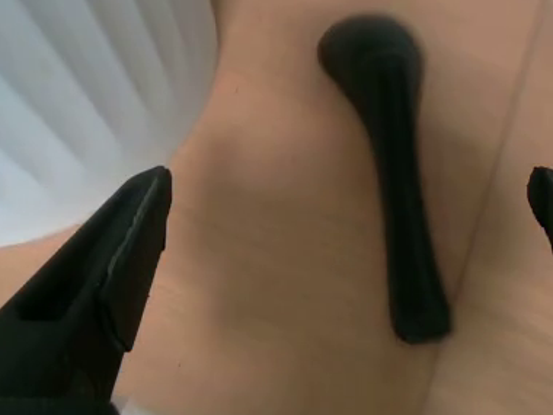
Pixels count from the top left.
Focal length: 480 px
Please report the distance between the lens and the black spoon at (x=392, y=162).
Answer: 7.0 in.
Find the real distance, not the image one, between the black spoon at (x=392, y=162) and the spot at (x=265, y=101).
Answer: 2.4 in.
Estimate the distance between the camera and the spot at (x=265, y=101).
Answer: 7.8 in.
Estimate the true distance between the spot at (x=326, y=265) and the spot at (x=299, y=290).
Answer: 0.5 in.
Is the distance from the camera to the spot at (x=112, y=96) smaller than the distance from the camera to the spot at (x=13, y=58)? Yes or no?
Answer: No.
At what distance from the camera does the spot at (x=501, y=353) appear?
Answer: 6.3 in.
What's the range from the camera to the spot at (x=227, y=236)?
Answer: 7.0 in.
